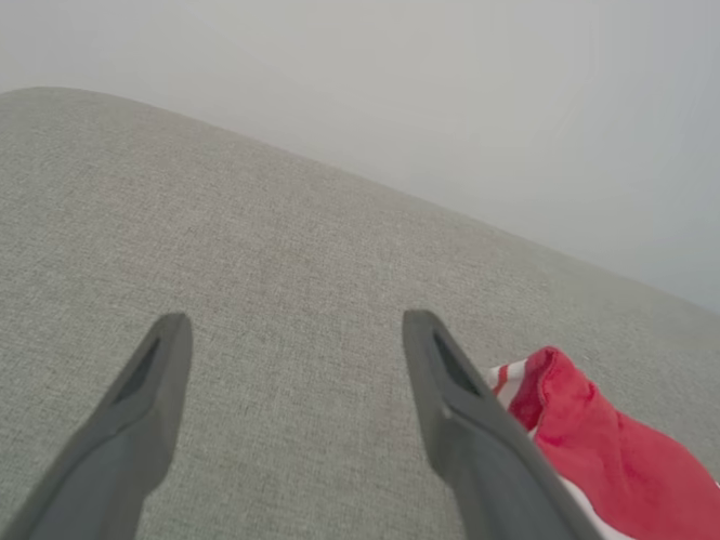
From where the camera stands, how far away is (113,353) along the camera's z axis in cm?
21.1

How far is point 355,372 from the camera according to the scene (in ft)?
0.797

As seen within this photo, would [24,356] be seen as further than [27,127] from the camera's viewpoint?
No

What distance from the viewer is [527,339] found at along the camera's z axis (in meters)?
0.299

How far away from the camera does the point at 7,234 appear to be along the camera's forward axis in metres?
0.243

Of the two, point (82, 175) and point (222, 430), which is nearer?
point (222, 430)

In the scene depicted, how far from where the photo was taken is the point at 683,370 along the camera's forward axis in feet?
1.062

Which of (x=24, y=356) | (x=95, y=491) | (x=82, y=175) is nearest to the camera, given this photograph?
(x=95, y=491)

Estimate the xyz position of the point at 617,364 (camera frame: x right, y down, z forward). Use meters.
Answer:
(0.139, 0.051, 0.307)

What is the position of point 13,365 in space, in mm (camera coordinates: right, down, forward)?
(-134, 37, 193)

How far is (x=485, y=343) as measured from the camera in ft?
0.934

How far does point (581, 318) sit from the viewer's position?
33.0 cm

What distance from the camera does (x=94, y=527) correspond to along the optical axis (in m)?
0.060

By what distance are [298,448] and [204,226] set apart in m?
0.139

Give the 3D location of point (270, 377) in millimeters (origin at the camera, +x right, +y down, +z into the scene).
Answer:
(-39, 46, 226)

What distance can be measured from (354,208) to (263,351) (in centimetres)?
14.4

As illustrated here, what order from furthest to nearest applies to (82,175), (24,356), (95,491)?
(82,175) > (24,356) > (95,491)

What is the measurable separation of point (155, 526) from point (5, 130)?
27.7 cm

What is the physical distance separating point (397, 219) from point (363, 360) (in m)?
0.133

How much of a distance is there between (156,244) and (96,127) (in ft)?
0.451

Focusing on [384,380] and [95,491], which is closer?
[95,491]

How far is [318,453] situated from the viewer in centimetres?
20.9
